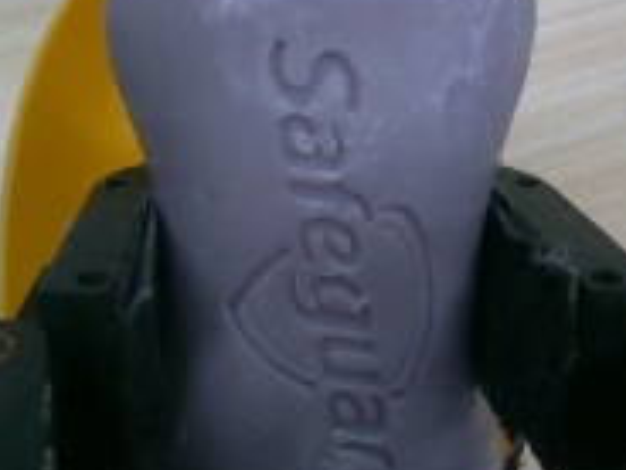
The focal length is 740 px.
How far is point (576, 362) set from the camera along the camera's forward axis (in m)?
0.071

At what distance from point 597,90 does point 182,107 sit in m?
0.144

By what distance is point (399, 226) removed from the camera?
72 mm

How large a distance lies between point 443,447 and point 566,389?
15mm

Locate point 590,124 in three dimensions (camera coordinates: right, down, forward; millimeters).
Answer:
(67, -27, 184)

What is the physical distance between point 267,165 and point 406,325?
0.022 meters

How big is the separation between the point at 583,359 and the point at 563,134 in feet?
0.403

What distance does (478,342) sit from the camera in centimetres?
8.5

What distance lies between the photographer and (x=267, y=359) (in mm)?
75

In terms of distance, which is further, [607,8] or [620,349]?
[607,8]

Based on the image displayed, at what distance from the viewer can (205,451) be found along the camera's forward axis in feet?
0.261

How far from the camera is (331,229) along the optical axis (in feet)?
0.232

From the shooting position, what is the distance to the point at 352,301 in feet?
0.241

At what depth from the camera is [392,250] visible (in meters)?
0.072

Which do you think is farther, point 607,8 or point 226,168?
point 607,8

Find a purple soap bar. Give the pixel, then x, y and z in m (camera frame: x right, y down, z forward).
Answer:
[321, 219], at (0.001, -0.002, 0.070)

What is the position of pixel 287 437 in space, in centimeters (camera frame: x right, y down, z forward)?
(-0.3, 2.0, 7.6)

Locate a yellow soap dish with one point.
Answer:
(45,168)
